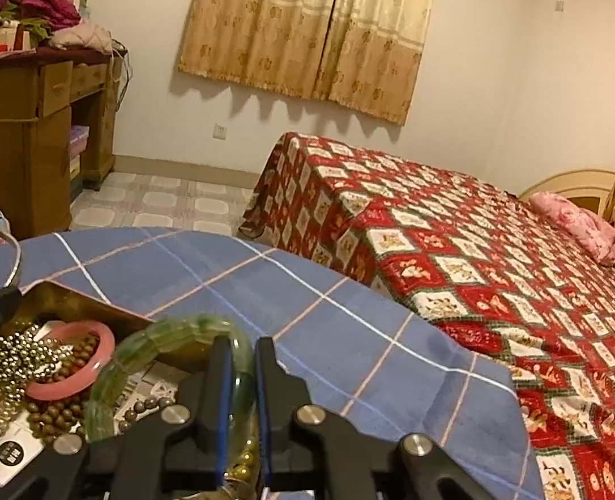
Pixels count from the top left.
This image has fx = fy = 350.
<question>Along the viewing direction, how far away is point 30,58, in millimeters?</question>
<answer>It's roughly 636 mm from the lens.</answer>
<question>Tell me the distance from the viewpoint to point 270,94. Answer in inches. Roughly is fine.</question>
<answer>The depth is 79 in.</answer>
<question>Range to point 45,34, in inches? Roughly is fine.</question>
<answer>34 in from the camera.</answer>
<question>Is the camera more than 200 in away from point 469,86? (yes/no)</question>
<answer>no</answer>
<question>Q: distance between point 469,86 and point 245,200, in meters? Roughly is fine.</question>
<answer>That's roughly 1.91 m.</answer>
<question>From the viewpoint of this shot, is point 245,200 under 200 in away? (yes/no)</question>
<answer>yes</answer>
